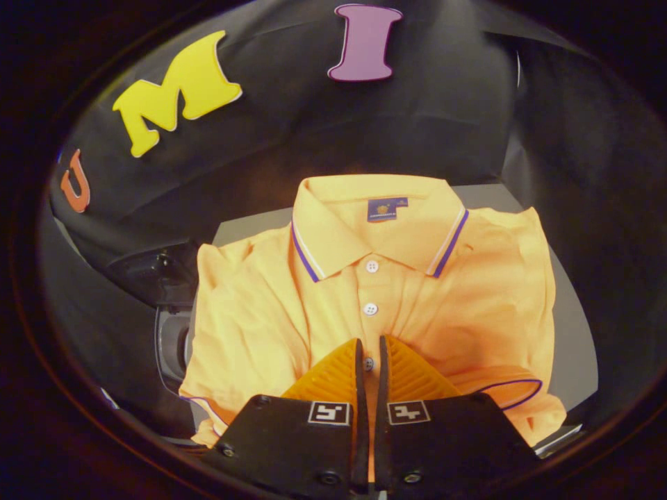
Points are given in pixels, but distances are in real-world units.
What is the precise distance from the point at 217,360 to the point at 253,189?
21.46 inches

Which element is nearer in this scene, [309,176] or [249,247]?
[249,247]

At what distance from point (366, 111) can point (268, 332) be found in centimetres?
50.5

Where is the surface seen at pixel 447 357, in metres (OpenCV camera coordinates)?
(0.068, 0.079, 0.112)

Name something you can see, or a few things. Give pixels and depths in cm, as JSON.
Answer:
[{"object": "orange polo shirt", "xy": [369, 292], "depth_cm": 15.4}]

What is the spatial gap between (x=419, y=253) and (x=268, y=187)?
0.534 metres

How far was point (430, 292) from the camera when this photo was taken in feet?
0.471

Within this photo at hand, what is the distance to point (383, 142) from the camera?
47.4cm

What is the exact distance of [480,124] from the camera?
0.363m

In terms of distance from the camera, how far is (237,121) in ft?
1.260

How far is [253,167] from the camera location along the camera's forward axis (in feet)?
1.688

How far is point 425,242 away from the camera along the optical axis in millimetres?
164

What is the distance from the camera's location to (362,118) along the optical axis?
421mm

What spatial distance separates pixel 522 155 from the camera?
1.135 feet

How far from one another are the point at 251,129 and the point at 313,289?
46.1 cm

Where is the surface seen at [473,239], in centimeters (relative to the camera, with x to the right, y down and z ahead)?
(11.5, -1.0, 16.0)

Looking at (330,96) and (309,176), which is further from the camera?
(309,176)

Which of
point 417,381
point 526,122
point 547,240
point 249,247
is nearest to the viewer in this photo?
point 417,381
